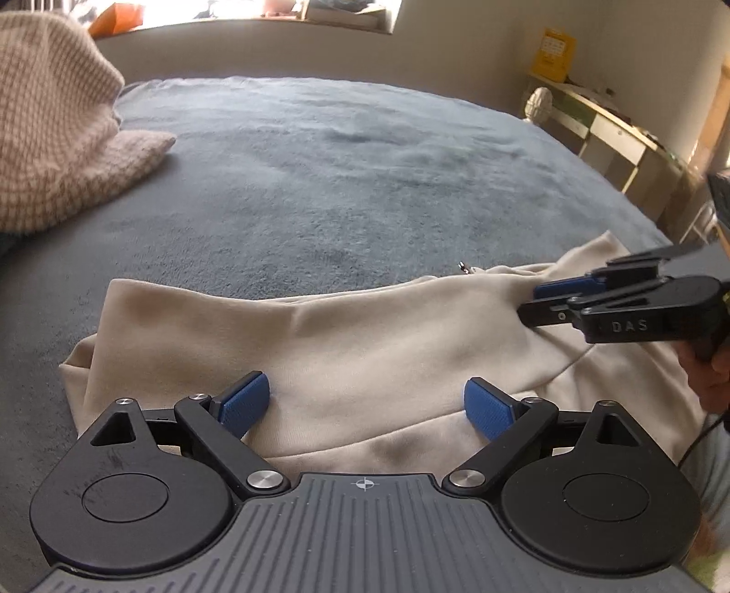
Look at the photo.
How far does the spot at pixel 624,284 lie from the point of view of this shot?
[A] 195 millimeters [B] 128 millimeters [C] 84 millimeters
A

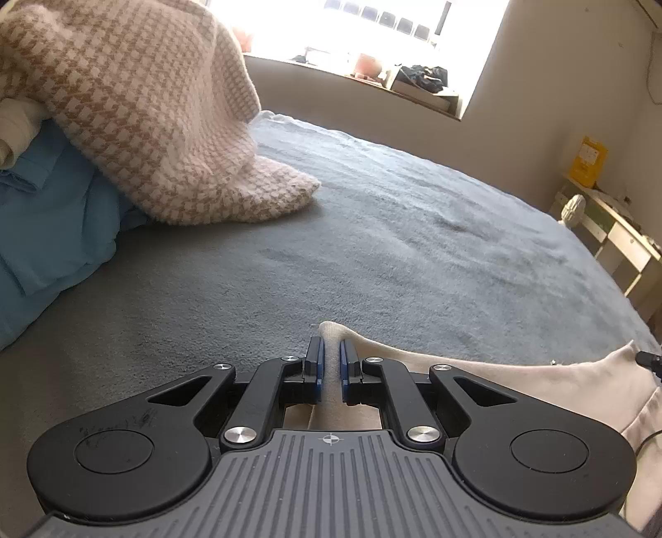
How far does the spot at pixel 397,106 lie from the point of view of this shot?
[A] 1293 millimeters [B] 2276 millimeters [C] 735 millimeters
A

